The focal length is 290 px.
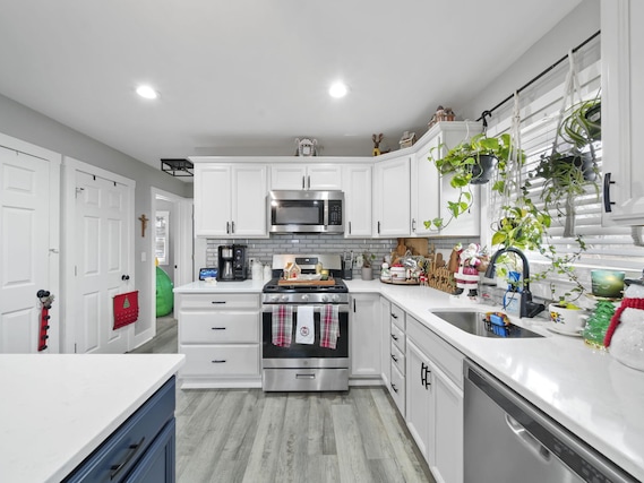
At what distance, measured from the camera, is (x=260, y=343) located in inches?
103

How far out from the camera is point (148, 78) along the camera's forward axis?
195 centimetres

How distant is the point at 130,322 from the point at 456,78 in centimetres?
419

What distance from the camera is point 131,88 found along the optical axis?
6.79ft

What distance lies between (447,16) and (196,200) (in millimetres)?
2575

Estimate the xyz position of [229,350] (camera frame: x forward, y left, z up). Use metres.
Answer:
(2.60, 0.86, -1.00)

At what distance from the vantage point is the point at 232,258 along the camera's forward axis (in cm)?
310

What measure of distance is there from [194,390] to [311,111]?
273 cm

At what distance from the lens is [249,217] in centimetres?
300

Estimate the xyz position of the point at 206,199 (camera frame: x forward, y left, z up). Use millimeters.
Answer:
(2974, 1219, 442)

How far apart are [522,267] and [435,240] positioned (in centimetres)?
118

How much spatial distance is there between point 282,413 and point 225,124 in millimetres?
2601

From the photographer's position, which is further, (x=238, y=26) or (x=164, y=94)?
(x=164, y=94)

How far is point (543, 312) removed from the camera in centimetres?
153

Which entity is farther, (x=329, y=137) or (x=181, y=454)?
(x=329, y=137)

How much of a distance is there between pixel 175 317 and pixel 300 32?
189 inches

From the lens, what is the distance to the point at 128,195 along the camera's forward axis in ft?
11.5

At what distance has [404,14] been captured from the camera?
4.68 feet

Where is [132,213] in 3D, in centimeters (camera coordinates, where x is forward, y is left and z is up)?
(355, 239, 36)

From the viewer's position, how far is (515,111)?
5.63 ft

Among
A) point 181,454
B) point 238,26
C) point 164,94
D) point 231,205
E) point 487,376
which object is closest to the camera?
point 487,376

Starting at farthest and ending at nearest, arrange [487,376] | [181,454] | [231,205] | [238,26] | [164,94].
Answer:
[231,205], [164,94], [181,454], [238,26], [487,376]

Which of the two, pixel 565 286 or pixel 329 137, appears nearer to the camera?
pixel 565 286
